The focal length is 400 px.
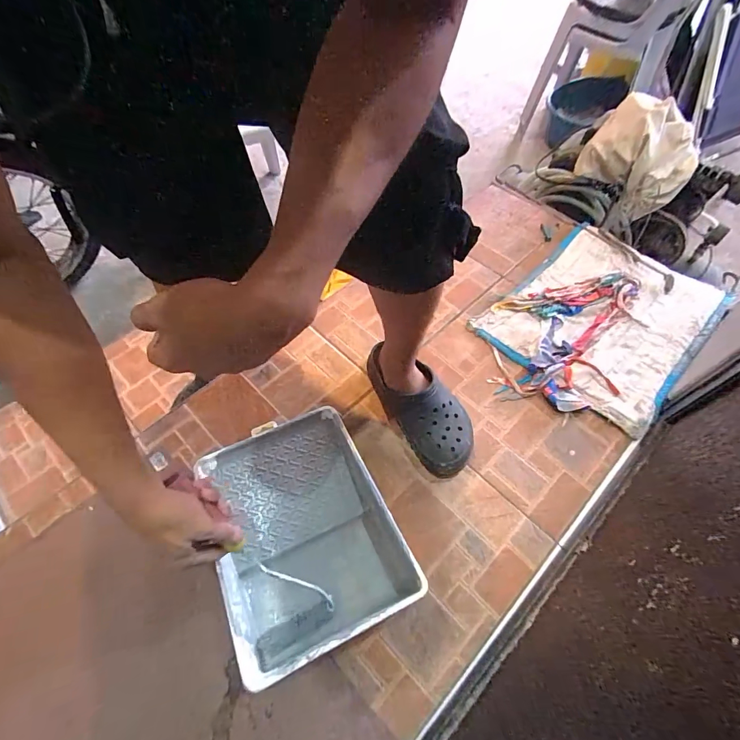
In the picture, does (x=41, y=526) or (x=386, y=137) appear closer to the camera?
(x=386, y=137)

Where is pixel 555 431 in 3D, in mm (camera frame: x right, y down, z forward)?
(340, 114, 718)

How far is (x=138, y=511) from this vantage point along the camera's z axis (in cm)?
37.1

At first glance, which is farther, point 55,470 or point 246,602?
point 55,470

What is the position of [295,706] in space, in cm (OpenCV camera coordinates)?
(-9.6, 44.1, 51.3)

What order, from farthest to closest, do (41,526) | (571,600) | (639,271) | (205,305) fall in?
(639,271)
(41,526)
(571,600)
(205,305)

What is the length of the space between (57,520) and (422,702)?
2.017 ft

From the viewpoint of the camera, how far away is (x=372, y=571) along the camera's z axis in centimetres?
58.9

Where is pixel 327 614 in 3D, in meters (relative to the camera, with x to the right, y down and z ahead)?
(-0.057, 0.332, 0.536)

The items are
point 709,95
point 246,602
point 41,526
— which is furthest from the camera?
point 709,95

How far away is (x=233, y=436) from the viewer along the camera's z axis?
727 mm

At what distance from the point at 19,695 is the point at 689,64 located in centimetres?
287.0

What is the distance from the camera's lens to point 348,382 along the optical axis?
0.778 m

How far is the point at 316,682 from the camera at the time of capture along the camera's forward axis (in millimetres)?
528

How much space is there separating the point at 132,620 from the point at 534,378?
2.498ft

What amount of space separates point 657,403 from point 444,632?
0.569m

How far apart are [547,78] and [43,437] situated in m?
2.365

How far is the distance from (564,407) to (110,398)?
0.690m

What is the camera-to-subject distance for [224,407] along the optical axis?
2.469 feet

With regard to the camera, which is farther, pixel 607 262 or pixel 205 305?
pixel 607 262

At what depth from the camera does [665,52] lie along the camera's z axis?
1565 mm

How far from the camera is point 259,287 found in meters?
0.251

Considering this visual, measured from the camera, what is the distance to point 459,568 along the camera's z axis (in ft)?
1.959
